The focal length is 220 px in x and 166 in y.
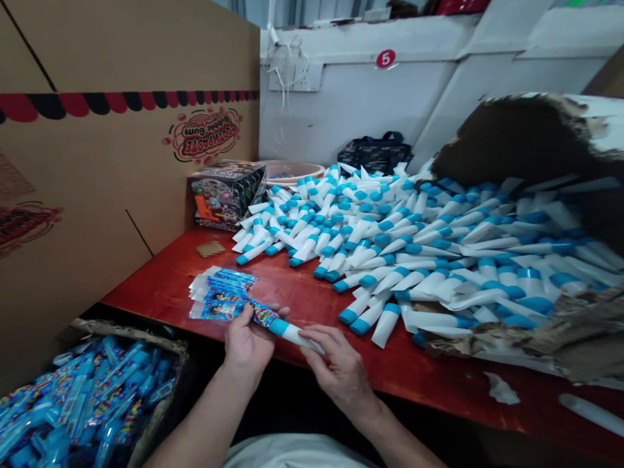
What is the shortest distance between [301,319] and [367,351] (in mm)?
126

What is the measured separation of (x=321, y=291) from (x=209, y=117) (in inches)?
25.67

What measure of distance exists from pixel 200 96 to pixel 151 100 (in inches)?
6.76

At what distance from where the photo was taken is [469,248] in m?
0.564

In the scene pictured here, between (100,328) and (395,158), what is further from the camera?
(395,158)

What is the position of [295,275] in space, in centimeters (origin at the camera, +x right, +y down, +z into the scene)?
(-4.3, 13.3, 52.6)

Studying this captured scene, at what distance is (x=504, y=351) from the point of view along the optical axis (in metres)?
0.323

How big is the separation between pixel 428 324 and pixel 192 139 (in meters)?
0.716

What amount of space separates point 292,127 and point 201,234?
0.625 metres

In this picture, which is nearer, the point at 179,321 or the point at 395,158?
the point at 179,321

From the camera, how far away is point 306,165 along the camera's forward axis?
91.7cm

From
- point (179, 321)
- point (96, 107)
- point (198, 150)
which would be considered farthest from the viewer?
point (198, 150)

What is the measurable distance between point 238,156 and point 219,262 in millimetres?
538

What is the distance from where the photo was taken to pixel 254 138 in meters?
0.896

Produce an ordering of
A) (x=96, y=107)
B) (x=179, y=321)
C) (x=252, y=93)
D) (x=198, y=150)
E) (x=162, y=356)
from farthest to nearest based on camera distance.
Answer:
(x=252, y=93) > (x=198, y=150) > (x=162, y=356) > (x=179, y=321) > (x=96, y=107)

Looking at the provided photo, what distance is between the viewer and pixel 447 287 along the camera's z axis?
18.69 inches

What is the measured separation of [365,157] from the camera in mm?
806

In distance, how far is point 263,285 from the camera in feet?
1.606

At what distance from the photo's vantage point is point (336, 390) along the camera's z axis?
0.262 metres

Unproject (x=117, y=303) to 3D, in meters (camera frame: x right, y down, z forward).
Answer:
(-0.393, 0.190, 0.378)

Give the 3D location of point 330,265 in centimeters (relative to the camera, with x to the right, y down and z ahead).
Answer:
(3.8, 9.8, 53.7)

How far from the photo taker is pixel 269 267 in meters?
0.536

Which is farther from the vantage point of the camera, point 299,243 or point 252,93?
point 252,93
